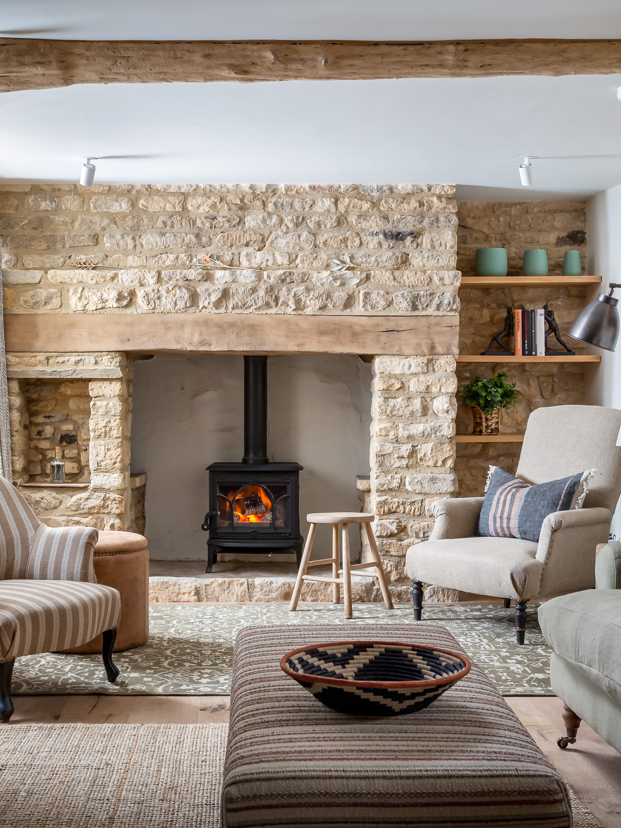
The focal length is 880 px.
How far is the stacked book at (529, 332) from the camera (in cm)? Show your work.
Opposite edges: (529, 310), (529, 355)
Real span ≈ 26.6 cm
Apparent span = 355 − 310 = 45 px
Distance = focal length × real span ÷ apparent span = 880 × 26.6 ÷ 45 = 520.2 cm
